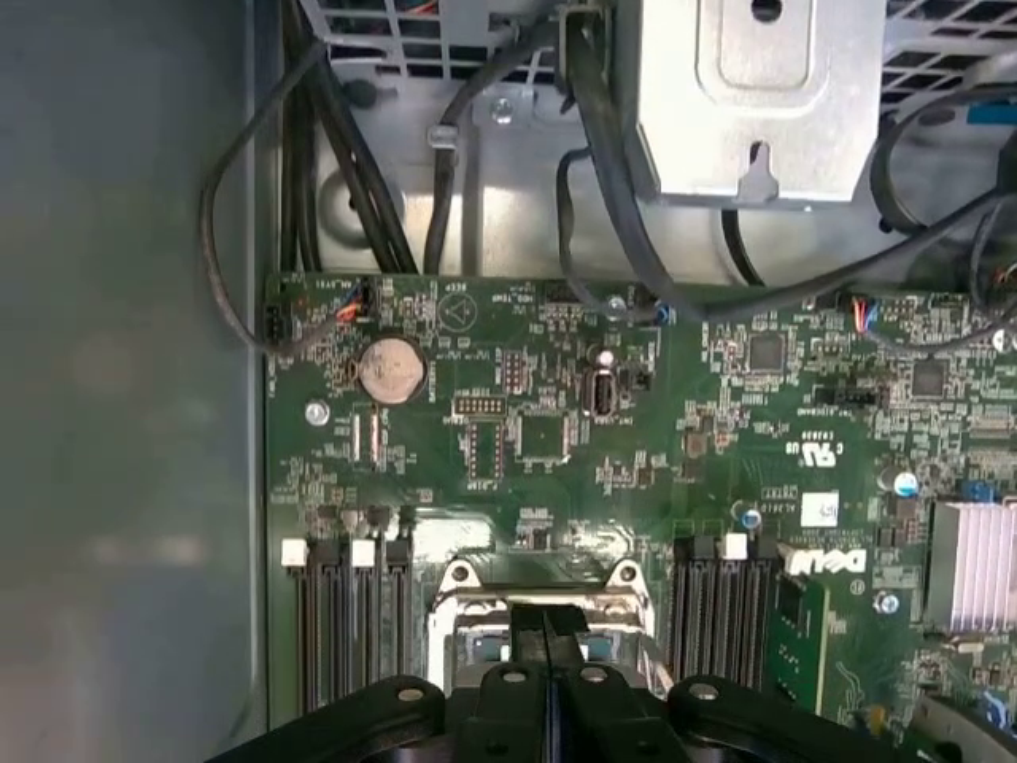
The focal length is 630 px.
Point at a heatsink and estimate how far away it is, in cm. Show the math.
Position in the image: (973, 571)
Endpoints: (971, 503), (971, 631)
Apparent size = 631 - 503 = 128 px
Physical size ~ 4.5 cm
Depth = focal length * physical size / apparent size = 630 * 4.5 / 128 = 22.1 cm
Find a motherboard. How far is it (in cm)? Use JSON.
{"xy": [800, 484], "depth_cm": 21.6}
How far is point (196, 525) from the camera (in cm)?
15.8
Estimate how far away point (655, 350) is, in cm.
20.8
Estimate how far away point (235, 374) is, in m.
0.18
